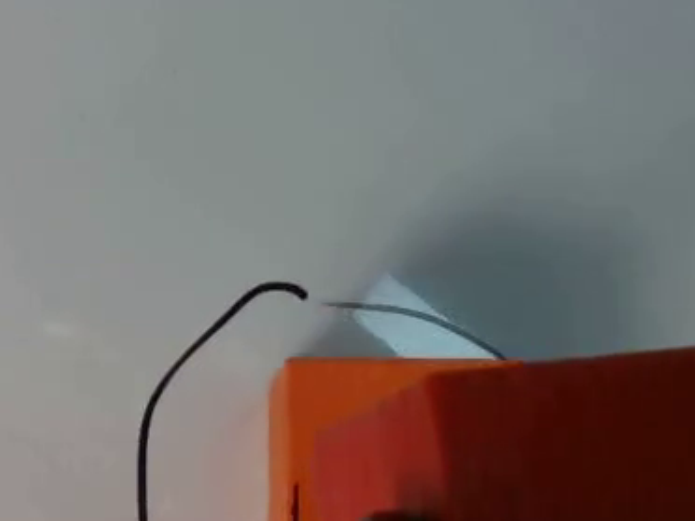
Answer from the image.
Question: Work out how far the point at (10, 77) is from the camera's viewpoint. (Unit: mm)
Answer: 282

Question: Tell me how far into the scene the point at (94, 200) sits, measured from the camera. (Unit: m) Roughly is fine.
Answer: 0.28

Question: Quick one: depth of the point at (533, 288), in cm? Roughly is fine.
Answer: 29

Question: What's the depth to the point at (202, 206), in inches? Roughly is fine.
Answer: 11

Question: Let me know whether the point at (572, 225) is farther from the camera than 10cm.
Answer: Yes.

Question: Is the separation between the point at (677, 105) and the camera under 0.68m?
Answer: Yes.

